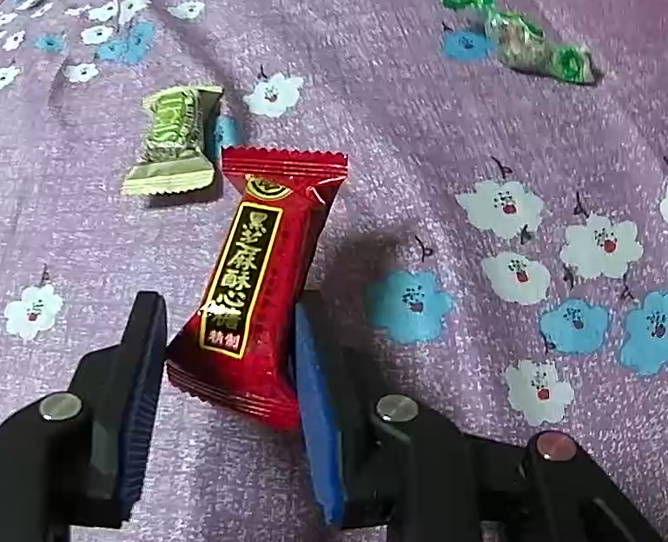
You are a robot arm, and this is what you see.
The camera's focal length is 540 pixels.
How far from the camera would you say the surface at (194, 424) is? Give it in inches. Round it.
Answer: 5 inches
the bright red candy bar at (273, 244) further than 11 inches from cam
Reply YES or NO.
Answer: NO
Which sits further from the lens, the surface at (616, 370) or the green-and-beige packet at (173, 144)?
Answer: The green-and-beige packet at (173, 144)
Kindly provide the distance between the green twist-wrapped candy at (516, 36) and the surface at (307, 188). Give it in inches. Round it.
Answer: 5 inches
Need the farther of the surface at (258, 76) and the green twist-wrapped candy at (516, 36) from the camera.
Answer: The surface at (258, 76)
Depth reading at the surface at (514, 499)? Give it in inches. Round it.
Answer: 3 inches
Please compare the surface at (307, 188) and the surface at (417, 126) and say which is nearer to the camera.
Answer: The surface at (307, 188)
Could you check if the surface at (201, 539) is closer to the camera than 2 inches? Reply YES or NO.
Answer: NO
